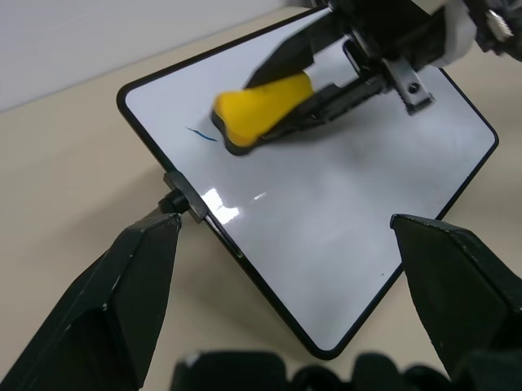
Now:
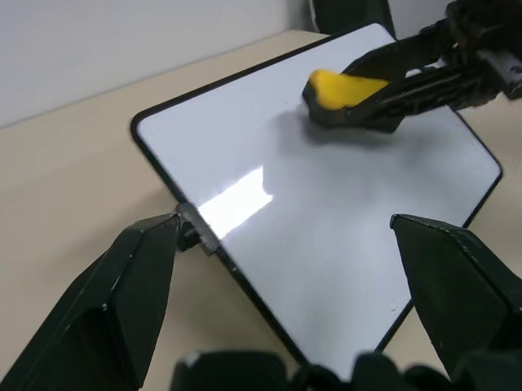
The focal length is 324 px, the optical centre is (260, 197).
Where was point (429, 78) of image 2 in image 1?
moved
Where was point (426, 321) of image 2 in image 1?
on the gripper
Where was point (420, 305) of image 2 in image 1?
on the gripper
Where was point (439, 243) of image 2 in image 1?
on the gripper
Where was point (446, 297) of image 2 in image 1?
on the gripper
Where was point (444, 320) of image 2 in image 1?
on the gripper
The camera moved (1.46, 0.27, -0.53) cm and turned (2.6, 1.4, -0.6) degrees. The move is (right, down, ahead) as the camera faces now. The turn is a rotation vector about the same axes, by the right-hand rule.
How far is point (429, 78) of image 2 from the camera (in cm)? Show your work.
Same point in image 1: it moved, so can't triangulate
Depth ~ 17.8 cm
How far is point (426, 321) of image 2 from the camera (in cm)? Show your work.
Same point in image 1: it moves with the camera, so can't triangulate
Depth ~ 8.3 cm
